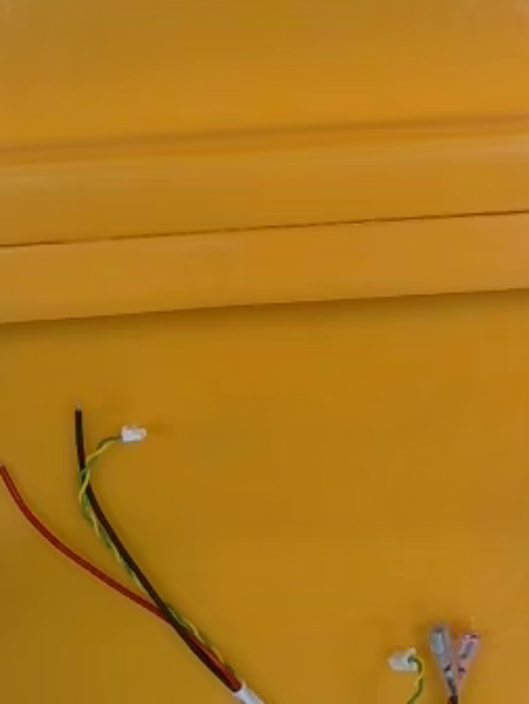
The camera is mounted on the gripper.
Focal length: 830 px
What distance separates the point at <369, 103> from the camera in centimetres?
roughly 21.8 cm

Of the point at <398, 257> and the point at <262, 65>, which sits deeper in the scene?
the point at <262, 65>

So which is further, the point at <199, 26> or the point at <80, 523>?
the point at <80, 523>

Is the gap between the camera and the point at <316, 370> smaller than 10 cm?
nope

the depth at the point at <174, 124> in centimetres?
roughly 22.1 cm

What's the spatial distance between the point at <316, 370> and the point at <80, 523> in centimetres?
roughly 8.4 cm

